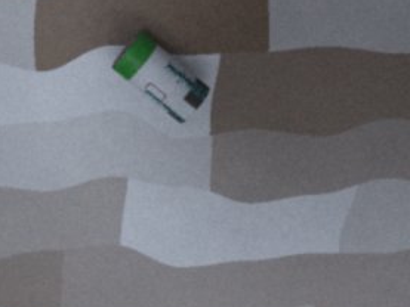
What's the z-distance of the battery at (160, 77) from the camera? approximately 16.0in
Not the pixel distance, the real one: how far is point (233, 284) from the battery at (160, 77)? approximately 5.7in
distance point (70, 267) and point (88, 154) approximately 2.9in
